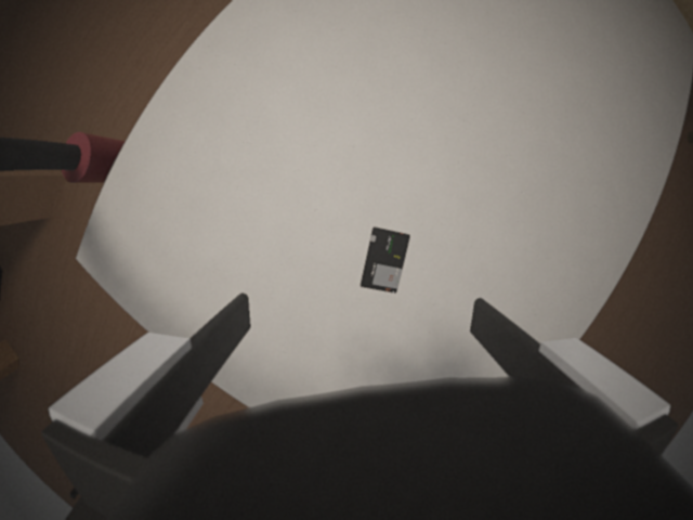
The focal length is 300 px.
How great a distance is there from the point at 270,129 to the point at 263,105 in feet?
0.121

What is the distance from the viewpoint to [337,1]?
1.082 feet

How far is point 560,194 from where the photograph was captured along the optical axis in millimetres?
394

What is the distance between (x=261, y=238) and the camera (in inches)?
15.78

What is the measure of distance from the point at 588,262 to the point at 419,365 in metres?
0.359

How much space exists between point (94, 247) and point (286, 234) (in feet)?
1.174

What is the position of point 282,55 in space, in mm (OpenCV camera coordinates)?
(-90, -286, 348)

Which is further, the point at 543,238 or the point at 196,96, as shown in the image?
the point at 543,238

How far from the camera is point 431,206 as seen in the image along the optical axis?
1.299 ft

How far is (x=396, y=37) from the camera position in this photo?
345mm

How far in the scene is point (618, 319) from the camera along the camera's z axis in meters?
1.119

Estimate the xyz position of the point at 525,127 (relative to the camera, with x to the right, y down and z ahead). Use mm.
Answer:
(273, -203, 372)

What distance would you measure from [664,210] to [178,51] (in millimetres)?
2521

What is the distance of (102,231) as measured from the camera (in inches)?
15.39

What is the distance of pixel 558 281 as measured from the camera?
42.3 cm

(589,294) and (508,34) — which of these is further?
(589,294)

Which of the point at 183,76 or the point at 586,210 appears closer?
the point at 183,76
